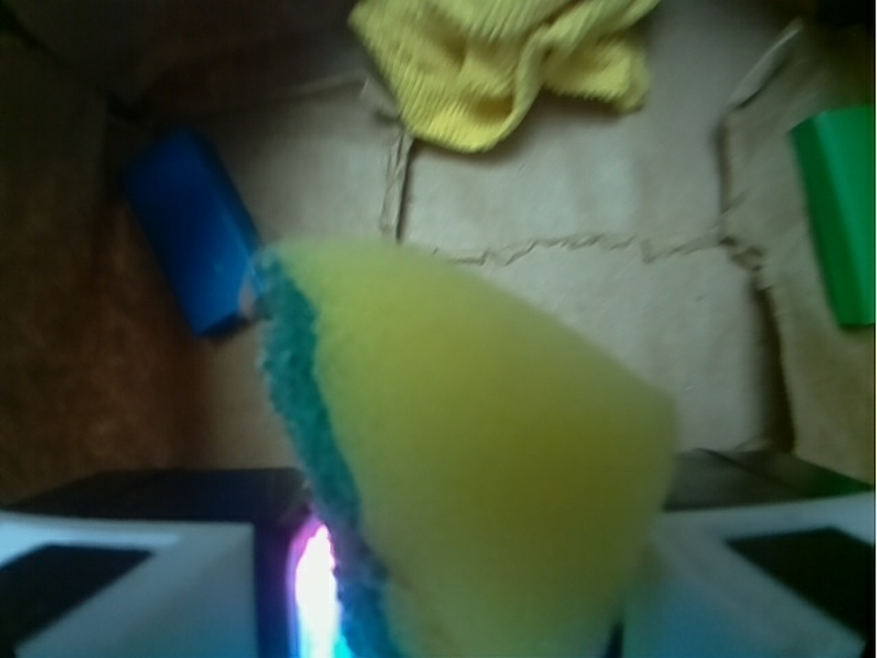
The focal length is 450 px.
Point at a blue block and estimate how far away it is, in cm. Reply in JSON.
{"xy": [192, 247], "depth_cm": 14.3}
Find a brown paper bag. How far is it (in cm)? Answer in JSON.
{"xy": [576, 207], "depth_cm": 14.2}
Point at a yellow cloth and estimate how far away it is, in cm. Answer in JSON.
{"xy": [507, 61], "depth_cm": 11.7}
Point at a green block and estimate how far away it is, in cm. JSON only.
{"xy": [835, 213], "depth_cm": 12.0}
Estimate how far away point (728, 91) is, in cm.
13.2
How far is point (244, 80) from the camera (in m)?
0.152
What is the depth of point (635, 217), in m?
0.139
